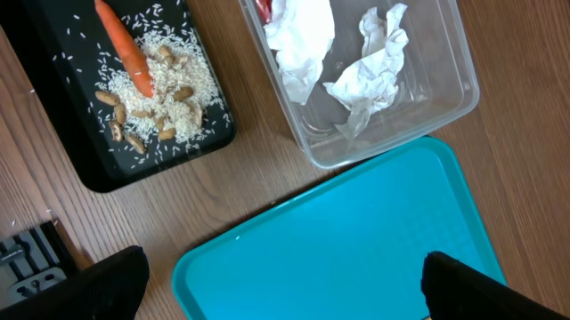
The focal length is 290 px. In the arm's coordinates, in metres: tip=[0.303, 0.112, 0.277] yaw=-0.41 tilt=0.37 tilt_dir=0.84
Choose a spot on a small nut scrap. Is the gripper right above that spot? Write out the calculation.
Small nut scrap: pixel (108, 98)
Spot straight below the gripper: (259, 163)
Error right in the image ≈ -0.180 m
Error up in the image ≈ 0.080 m
Image right, in the arm's axes = (cos(yaw), sin(yaw)) = (cos(-0.41), sin(-0.41)) = (0.917, -0.399)
Image up, in the arm's axes = (-sin(yaw), cos(yaw)) = (0.399, 0.917)
Move = error right × image right + error up × image up = -0.180 × (0.917, -0.399) + 0.080 × (0.399, 0.917) = (-0.133, 0.145) m
Goal = tip + move = (0.303, 0.112) + (-0.133, 0.145) = (0.170, 0.257) m
Length of the move = √((-0.133)² + 0.145²) = 0.197 m
Lined up (within 0.02 m)? 0.197 ≥ 0.02, so no
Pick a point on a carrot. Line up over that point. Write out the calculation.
Carrot: pixel (131, 56)
Spot straight below the gripper: (259, 163)
Error right in the image ≈ -0.142 m
Error up in the image ≈ 0.125 m
Image right, in the arm's axes = (cos(yaw), sin(yaw)) = (cos(-0.41), sin(-0.41)) = (0.917, -0.399)
Image up, in the arm's axes = (-sin(yaw), cos(yaw)) = (0.399, 0.917)
Move = error right × image right + error up × image up = -0.142 × (0.917, -0.399) + 0.125 × (0.399, 0.917) = (-0.080, 0.171) m
Goal = tip + move = (0.303, 0.112) + (-0.080, 0.171) = (0.223, 0.283) m
Length of the move = √((-0.080)² + 0.171²) = 0.189 m
Lined up to begin with (within 0.02 m)? 0.189 ≥ 0.02, so no
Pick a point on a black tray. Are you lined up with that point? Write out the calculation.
Black tray: pixel (36, 20)
Spot straight below the gripper: (259, 163)
Error right in the image ≈ -0.253 m
Error up in the image ≈ 0.167 m
Image right, in the arm's axes = (cos(yaw), sin(yaw)) = (cos(-0.41), sin(-0.41)) = (0.917, -0.399)
Image up, in the arm's axes = (-sin(yaw), cos(yaw)) = (0.399, 0.917)
Move = error right × image right + error up × image up = -0.253 × (0.917, -0.399) + 0.167 × (0.399, 0.917) = (-0.165, 0.254) m
Goal = tip + move = (0.303, 0.112) + (-0.165, 0.254) = (0.138, 0.366) m
Length of the move = √((-0.165)² + 0.254²) = 0.303 m
Lined up (within 0.02 m)? 0.303 ≥ 0.02, so no
